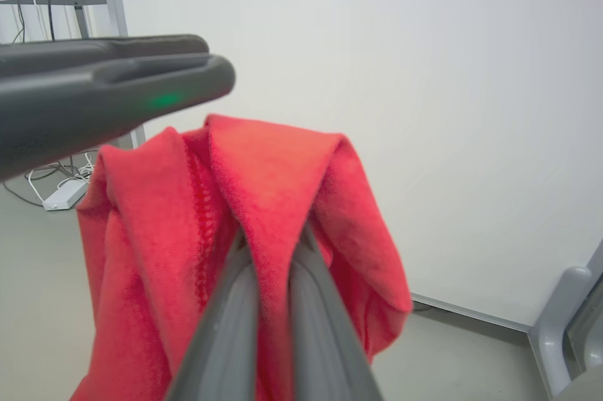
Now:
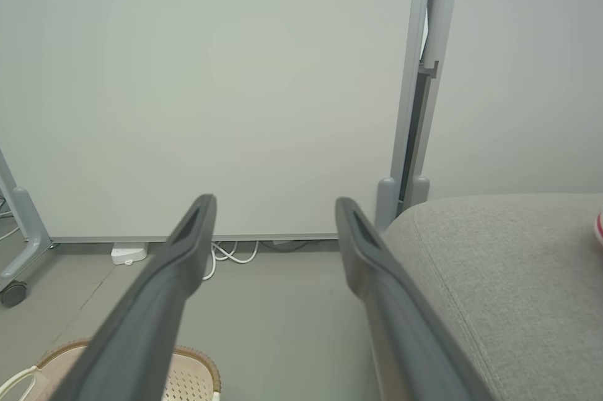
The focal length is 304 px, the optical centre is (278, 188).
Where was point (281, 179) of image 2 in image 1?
[427, 230]
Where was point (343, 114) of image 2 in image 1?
[546, 171]
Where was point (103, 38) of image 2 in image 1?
[267, 35]
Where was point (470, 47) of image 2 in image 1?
out of view
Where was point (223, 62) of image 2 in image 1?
[399, 79]
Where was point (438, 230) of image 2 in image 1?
out of view
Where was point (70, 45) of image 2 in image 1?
[231, 38]
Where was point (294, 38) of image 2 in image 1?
[506, 62]
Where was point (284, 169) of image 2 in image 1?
[437, 220]
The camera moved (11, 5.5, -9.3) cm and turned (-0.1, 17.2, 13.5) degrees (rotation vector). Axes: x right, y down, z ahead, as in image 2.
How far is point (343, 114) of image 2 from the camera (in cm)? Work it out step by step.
Same point in image 1: (546, 171)
Lens distortion: too large to triangulate
Estimated depth: about 66.1 cm
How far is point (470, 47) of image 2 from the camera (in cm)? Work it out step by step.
Same point in image 1: out of view, so can't triangulate
Estimated depth: about 58.1 cm
